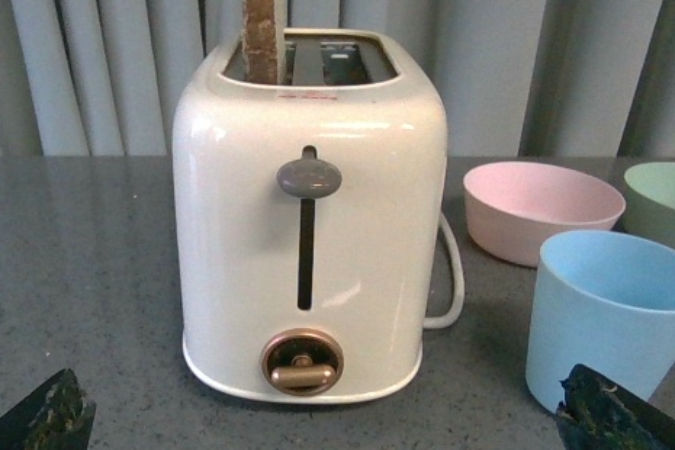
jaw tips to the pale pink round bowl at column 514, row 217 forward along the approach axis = 28.5 cm
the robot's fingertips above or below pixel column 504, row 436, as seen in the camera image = above
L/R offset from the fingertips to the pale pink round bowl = right 16.9 cm
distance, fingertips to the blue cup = 27.7 cm
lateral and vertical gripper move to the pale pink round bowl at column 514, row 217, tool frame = right 16.9 cm; down 11.0 cm
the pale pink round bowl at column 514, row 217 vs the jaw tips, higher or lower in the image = higher
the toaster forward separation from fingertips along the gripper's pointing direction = 11.3 cm
